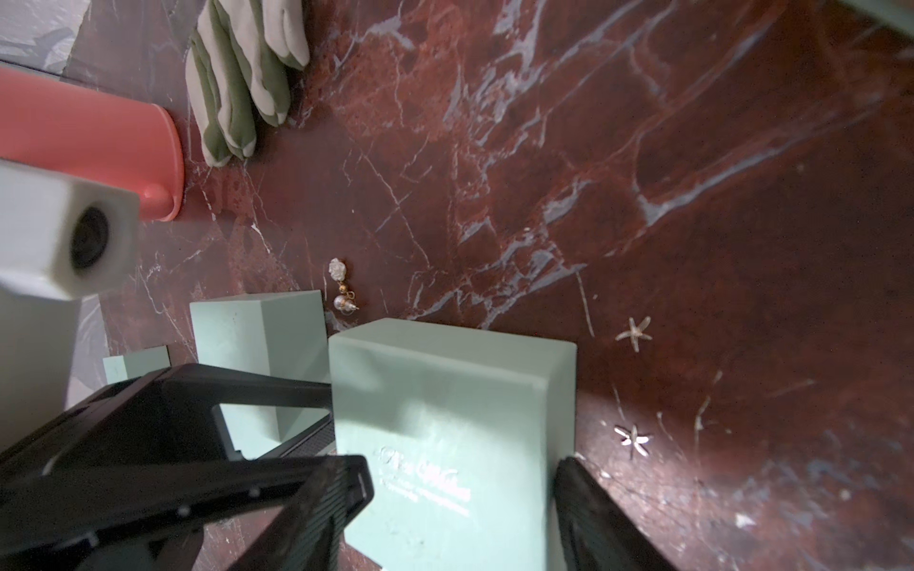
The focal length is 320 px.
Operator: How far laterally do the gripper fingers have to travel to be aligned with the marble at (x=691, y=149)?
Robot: 6.9 cm right.
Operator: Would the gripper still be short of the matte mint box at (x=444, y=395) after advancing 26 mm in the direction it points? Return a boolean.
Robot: False
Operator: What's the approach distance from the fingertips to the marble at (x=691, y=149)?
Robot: Around 3.7 cm.
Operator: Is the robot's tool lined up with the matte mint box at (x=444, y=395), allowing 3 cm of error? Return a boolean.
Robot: True
